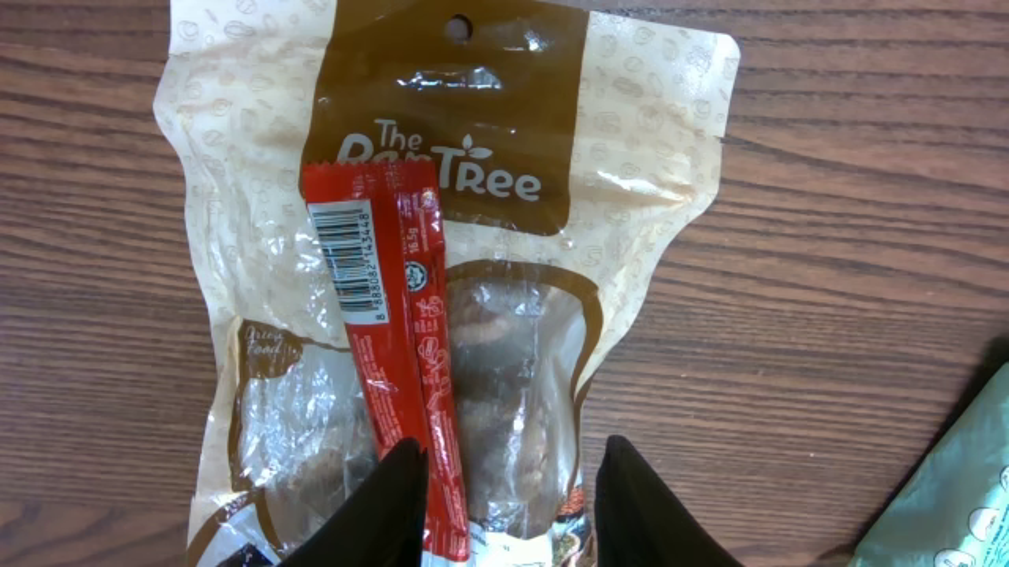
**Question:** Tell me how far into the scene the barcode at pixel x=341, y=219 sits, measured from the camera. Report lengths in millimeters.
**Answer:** 128 millimeters

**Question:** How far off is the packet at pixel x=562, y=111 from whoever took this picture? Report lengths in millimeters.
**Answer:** 141 millimeters

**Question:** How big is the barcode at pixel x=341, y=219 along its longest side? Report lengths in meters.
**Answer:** 0.032 meters

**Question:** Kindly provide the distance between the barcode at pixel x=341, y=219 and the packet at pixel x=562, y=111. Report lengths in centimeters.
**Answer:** 6.6 centimeters

